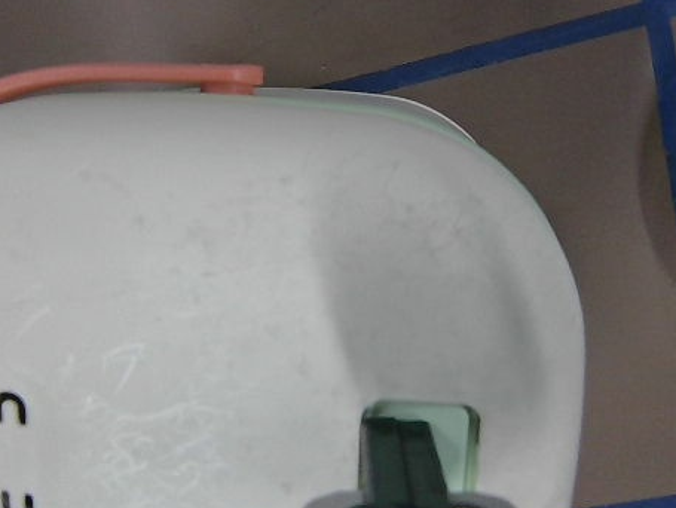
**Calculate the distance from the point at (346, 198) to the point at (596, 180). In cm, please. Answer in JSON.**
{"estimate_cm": 20.4}

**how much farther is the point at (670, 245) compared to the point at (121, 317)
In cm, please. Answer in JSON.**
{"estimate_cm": 16.2}

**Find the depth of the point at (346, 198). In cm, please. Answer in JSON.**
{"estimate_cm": 14.7}

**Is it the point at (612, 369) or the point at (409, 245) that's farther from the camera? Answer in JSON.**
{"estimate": "point at (612, 369)"}

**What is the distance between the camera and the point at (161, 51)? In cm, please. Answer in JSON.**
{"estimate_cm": 32.1}

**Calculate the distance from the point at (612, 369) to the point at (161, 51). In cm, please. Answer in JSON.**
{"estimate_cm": 26.6}

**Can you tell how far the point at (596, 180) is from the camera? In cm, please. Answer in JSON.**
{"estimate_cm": 31.3}

